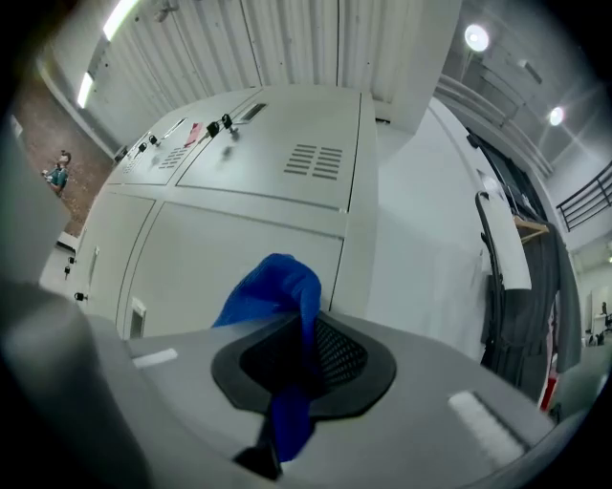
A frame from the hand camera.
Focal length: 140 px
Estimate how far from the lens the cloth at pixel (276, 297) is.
4.4 inches
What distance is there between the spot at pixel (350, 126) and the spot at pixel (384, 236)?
20.7 inches
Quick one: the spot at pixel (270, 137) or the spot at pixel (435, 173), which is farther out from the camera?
the spot at pixel (435, 173)
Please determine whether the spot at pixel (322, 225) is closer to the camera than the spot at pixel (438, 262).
yes
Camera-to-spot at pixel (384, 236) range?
24.3 inches
